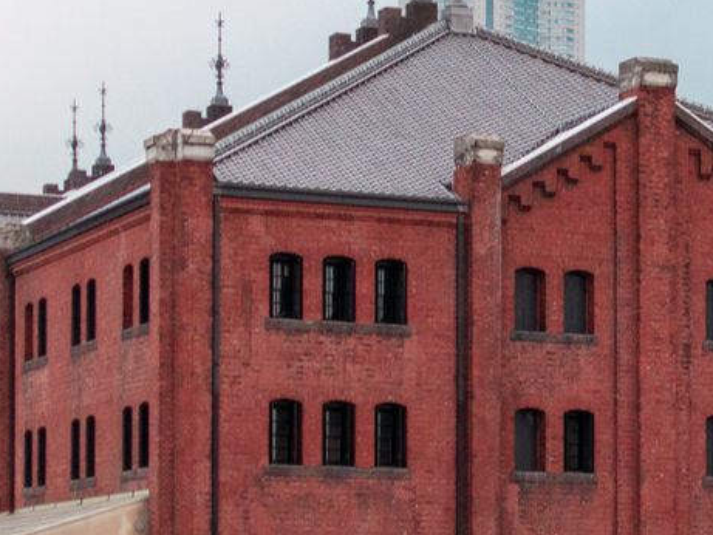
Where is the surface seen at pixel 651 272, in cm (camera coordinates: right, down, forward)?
(663, 12, 5407)

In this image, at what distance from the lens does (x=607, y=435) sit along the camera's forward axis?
2119 inches

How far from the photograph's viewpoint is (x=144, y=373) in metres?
52.8

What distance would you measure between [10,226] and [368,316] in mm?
14829

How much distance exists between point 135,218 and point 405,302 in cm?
631

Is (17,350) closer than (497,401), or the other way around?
(497,401)

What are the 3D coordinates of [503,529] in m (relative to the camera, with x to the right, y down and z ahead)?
(3.20, 5.73, 52.80)

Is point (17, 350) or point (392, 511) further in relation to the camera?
point (17, 350)

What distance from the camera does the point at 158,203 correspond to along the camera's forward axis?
167ft

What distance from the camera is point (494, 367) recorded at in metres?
52.5

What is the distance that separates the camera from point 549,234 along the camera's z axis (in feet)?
176

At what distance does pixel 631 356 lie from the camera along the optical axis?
54.0 metres

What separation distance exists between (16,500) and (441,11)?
18308mm

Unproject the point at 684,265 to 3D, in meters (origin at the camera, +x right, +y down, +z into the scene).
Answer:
(7.46, -0.05, 54.78)

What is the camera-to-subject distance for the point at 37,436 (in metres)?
61.8

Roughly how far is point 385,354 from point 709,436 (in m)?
8.23

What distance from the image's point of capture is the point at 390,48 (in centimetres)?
6435

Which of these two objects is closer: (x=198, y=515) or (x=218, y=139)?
(x=198, y=515)

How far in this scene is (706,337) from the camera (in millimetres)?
55221

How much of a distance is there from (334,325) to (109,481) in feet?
22.9

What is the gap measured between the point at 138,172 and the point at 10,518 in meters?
14.8
